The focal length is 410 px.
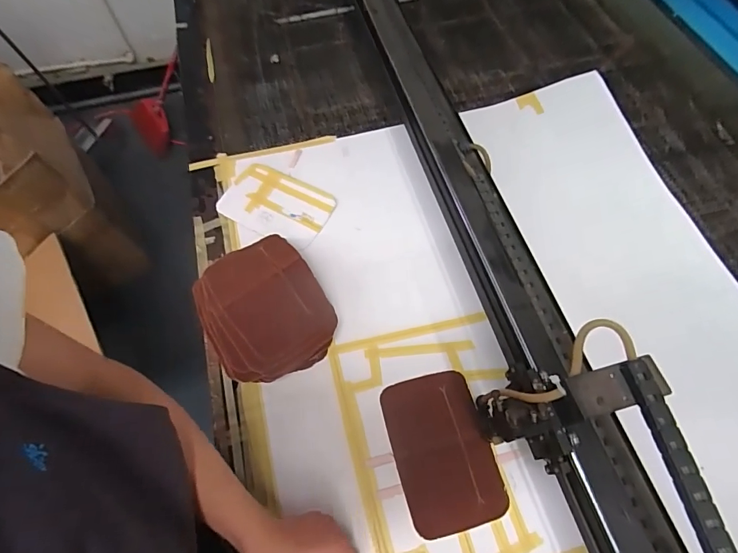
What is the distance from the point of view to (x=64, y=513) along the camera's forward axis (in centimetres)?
25.0

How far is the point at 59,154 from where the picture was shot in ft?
4.01

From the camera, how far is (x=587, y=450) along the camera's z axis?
41.1cm

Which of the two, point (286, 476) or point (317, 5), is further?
point (317, 5)

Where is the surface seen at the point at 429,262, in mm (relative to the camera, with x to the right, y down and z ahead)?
(102, -23, 691)

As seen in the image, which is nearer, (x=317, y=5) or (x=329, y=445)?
(x=329, y=445)

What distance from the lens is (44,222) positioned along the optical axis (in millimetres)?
1027

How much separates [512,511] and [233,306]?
459 millimetres

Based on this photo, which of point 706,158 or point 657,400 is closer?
point 657,400

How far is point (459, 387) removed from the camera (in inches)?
23.63

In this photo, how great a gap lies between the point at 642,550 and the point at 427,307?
383 millimetres

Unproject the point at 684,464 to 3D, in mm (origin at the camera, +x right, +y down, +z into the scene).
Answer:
(268, 160, 351)

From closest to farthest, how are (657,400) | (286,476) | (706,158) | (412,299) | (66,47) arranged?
(657,400) < (286,476) < (412,299) < (706,158) < (66,47)

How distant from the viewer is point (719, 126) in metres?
0.80

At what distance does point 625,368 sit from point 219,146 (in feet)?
2.50

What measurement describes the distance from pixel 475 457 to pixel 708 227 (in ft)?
1.88

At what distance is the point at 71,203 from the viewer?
1.06 metres

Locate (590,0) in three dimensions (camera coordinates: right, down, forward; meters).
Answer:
(0.523, -0.654, 0.976)

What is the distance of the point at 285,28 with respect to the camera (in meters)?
0.96

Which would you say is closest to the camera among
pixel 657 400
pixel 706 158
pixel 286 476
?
pixel 657 400

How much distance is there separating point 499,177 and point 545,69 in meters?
0.27

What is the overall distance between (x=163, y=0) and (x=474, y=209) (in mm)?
1384

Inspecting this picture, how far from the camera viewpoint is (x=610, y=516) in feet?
1.28
